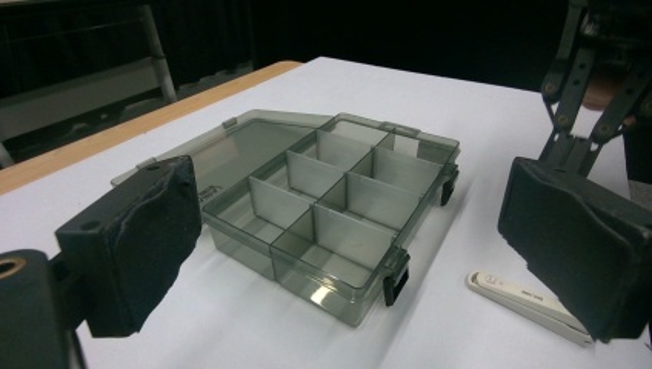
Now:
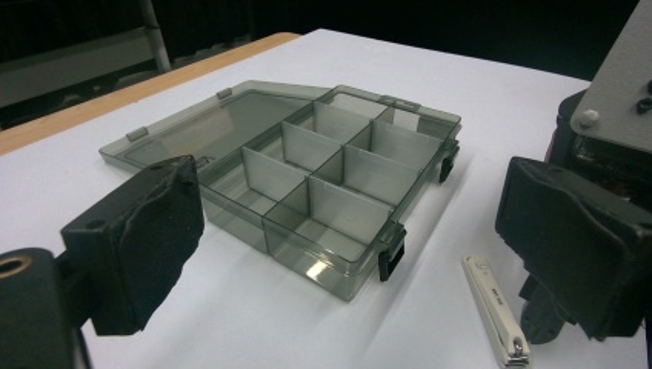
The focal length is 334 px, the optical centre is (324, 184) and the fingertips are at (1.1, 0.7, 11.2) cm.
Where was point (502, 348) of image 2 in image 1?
out of view
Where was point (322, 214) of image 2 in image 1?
[327, 240]
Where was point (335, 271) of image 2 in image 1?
[341, 297]
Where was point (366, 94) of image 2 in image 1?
[367, 121]
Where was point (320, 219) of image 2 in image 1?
[325, 245]
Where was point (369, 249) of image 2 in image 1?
[374, 275]
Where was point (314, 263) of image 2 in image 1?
[318, 288]
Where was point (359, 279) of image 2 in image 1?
[365, 304]
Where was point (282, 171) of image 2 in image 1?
[287, 199]
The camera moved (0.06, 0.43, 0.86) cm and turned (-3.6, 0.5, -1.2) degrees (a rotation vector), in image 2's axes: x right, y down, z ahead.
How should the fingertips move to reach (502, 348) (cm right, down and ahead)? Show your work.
Match in image 1: out of view, so can't triangulate
Estimated depth ≈ 17.7 cm
Right of the camera = (x - centre x) * depth / focal length = (502 - 324) * 17.7 / 334 = 9.4 cm
Down from the camera = (y - centre y) * depth / focal length = (348 - 184) * 17.7 / 334 = 8.7 cm
From the fingertips = (right, down, depth) - fingertips = (9.4, 8.7, 17.7) - (1.1, 0.7, 11.2) = (8.3, 8.0, 6.5) cm
Between the fingers? no
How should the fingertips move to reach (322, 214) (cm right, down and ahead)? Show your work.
Match in image 1: (327, 240)
Lens distortion: small
Corrected for the turn = (327, 240) rotated by (3.6, -0.5, 1.2) degrees = (323, 219)
Parallax in y = 219 - 214 = 5 px, too small to triangulate
Estimated depth ≈ 24.2 cm
Right of the camera = (x - centre x) * depth / focal length = (322 - 324) * 24.2 / 334 = -0.1 cm
Down from the camera = (y - centre y) * depth / focal length = (214 - 184) * 24.2 / 334 = 2.2 cm
From the fingertips = (right, down, depth) - fingertips = (-0.1, 2.2, 24.2) - (1.1, 0.7, 11.2) = (-1.2, 1.5, 13.0) cm
Between the fingers? no
